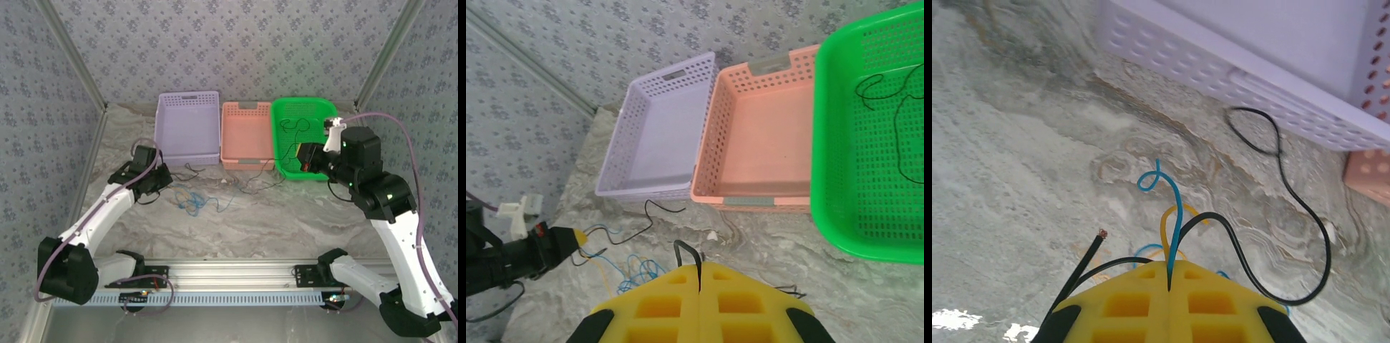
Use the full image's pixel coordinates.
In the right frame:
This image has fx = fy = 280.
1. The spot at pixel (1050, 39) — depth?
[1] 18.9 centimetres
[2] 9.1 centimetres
[1]
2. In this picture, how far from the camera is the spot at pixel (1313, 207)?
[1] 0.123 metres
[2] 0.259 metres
[2]
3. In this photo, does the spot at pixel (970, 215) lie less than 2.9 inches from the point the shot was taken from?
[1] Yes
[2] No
[2]
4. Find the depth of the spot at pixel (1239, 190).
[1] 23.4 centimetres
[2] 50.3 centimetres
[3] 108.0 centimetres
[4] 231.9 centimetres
[1]
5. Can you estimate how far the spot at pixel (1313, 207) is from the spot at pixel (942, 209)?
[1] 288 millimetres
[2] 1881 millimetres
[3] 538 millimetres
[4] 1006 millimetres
[1]
